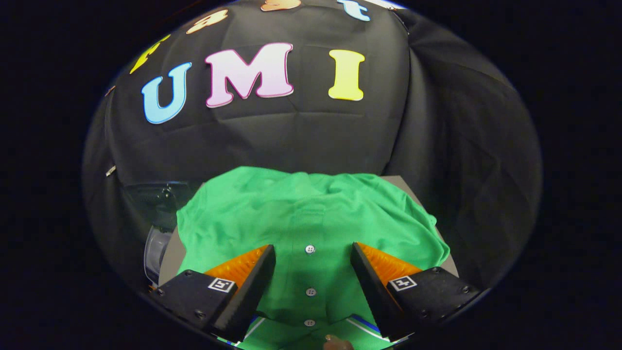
Depth-wise, pixel (365,76) or pixel (352,229): which comes first?
Pixel (352,229).
Judge whether pixel (180,154) lies more than 30 centimetres away from the camera.
Yes.
how far away is pixel (352,229) from pixel (180,154)
(Unit: centimeters)
79.0 centimetres.
What's the z-distance of pixel (307,70) from the camera? (Unit: centimeters)
47.8 centimetres.
what is distance of pixel (253,75) to the camera
(Unit: centimeters)
43.6 centimetres.
What's the range from the camera to pixel (200,161)? (Unit: centimeters)
59.1 centimetres.
